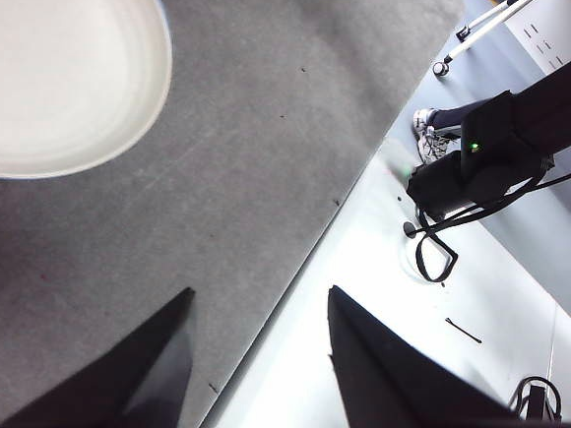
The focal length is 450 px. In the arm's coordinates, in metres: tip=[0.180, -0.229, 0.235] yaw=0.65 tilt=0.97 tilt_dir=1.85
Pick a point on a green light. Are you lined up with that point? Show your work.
Green light: at (475, 148)
Where the gripper would land if it went straight down: (108, 385)
Offset right in the picture ≈ 0.324 m
Offset up in the picture ≈ 0.241 m
Picture right, in the arm's axes = (cos(yaw), sin(yaw)) = (cos(0.65), sin(0.65)) = (0.796, 0.605)
Picture up, in the arm's axes = (-sin(yaw), cos(yaw)) = (-0.605, 0.796)
Move = offset right * picture right + offset up * picture up = 0.324 * (0.796, 0.605) + 0.241 * (-0.605, 0.796) = (0.112, 0.388) m
New position = tip + move = (0.180, -0.229) + (0.112, 0.388) = (0.292, 0.159) m
Distance to move = sqrt(0.112^2 + 0.388^2) = 0.404 m
Lined up (within 0.02 m)? 0.404 >= 0.02, so no
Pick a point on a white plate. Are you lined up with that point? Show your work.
White plate: at (40, 65)
Where the gripper would land if it went straight down: (108, 385)
Offset right in the picture ≈ -0.086 m
Offset up in the picture ≈ 0.182 m
Picture right, in the arm's axes = (cos(yaw), sin(yaw)) = (cos(0.65), sin(0.65)) = (0.796, 0.605)
Picture up, in the arm's axes = (-sin(yaw), cos(yaw)) = (-0.605, 0.796)
Move = offset right * picture right + offset up * picture up = -0.086 * (0.796, 0.605) + 0.182 * (-0.605, 0.796) = (-0.179, 0.093) m
New position = tip + move = (0.180, -0.229) + (-0.179, 0.093) = (0.001, -0.136) m
Distance to move = sqrt((-0.179)^2 + 0.093^2) = 0.202 m
Lined up (within 0.02 m)? 0.202 >= 0.02, so no
